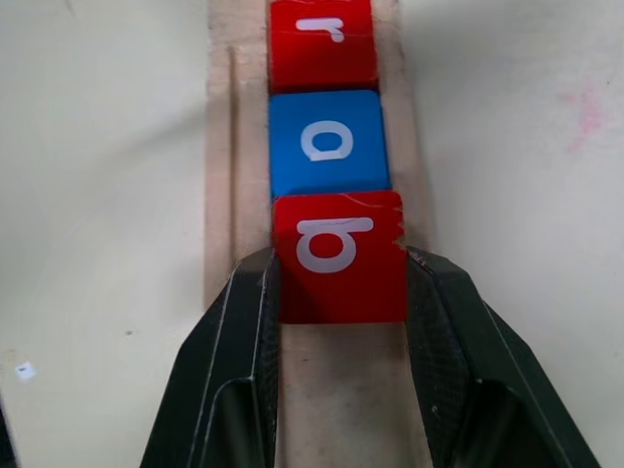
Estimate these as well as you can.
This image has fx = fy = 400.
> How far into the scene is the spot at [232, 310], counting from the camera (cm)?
7.0 cm
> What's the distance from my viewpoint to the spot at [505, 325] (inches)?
2.6 in
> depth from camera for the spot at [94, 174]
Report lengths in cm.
12.3 cm
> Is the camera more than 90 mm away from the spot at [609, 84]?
Yes
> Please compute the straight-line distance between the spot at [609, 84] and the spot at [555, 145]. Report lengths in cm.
2.9 cm
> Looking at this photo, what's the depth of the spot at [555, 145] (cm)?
12.9 cm
